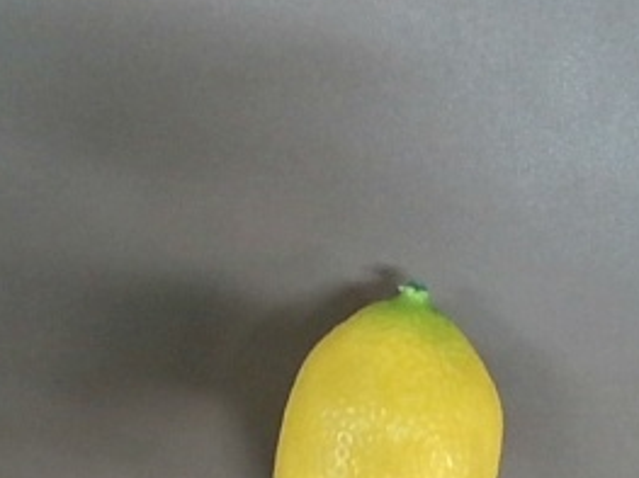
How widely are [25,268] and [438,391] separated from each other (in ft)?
0.44

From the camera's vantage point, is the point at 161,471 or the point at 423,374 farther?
the point at 161,471

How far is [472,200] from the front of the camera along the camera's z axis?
0.28 meters

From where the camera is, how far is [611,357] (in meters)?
0.28

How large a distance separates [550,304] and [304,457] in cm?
9.1

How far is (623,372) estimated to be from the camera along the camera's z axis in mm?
284

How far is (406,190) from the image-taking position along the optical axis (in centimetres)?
27.9

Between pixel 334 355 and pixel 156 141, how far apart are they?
0.08m

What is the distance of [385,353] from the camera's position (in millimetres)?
247

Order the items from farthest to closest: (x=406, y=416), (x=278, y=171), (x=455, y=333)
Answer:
1. (x=278, y=171)
2. (x=455, y=333)
3. (x=406, y=416)

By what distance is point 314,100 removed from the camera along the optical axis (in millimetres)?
277

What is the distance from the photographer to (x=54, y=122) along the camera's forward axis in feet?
0.93

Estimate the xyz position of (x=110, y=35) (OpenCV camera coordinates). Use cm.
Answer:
(-5.9, -5.8, 27.7)

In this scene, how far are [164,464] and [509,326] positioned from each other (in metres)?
0.12

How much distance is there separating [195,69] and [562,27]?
0.10 metres

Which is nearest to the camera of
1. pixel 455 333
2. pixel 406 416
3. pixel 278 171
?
pixel 406 416

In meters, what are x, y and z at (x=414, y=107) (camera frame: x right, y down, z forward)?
(0.028, -0.038, 0.275)

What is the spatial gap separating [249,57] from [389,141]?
0.05 m

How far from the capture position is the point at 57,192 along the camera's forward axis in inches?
11.24

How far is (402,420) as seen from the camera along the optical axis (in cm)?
23.8

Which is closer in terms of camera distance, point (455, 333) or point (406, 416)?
point (406, 416)

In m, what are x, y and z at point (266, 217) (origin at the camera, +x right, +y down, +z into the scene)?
(-0.016, -0.006, 0.283)

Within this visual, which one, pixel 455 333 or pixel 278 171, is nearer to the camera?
pixel 455 333
